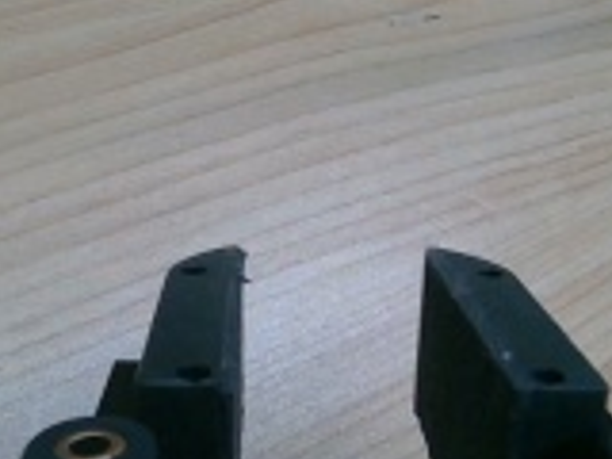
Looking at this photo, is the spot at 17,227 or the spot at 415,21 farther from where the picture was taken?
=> the spot at 415,21
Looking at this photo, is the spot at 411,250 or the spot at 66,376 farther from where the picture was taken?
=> the spot at 411,250
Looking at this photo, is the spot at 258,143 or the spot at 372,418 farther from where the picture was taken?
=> the spot at 258,143
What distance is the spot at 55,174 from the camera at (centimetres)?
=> ~15.7 centimeters
